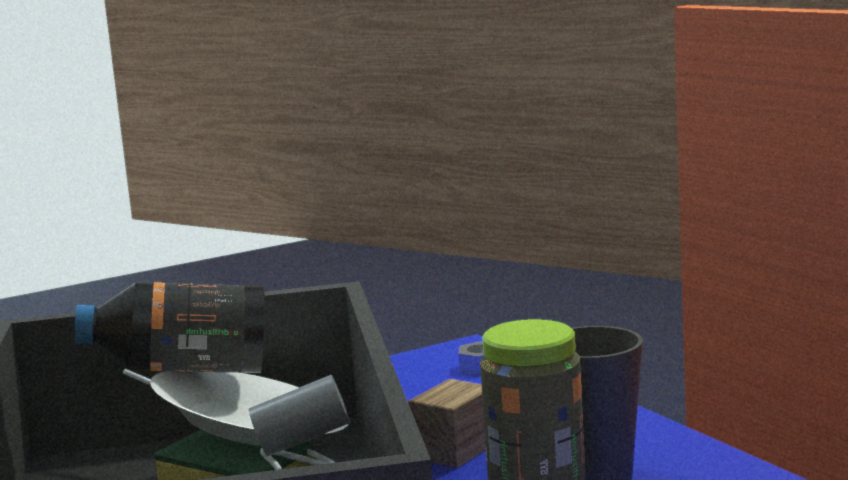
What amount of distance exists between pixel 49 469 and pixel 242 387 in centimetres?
17.6

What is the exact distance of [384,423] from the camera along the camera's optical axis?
2.936ft

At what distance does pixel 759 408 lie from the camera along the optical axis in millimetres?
1436

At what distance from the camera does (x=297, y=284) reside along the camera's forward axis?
16.940 feet

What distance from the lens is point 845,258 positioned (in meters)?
1.29

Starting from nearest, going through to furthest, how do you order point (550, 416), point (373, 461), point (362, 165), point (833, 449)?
point (373, 461) → point (550, 416) → point (833, 449) → point (362, 165)

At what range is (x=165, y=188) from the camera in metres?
6.37

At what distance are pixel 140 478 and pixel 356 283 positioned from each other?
0.24 m

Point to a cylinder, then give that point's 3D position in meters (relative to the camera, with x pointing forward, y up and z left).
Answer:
(298, 415), at (0.911, -0.118, 0.085)

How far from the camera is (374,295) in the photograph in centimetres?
493.5

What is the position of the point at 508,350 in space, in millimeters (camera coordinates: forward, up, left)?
(901, -74, -56)

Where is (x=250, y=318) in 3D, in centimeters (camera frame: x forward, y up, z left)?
(102.3, -5.9, 13.1)

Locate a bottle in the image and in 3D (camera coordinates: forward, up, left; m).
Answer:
(179,327), at (1.013, -0.066, 0.183)

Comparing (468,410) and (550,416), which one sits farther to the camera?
(468,410)

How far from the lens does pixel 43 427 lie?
44.25 inches

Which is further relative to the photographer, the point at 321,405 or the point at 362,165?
the point at 362,165

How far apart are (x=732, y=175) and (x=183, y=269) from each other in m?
4.32

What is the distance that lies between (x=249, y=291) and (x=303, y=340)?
11.5cm

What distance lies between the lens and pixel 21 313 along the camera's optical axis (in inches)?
198.62
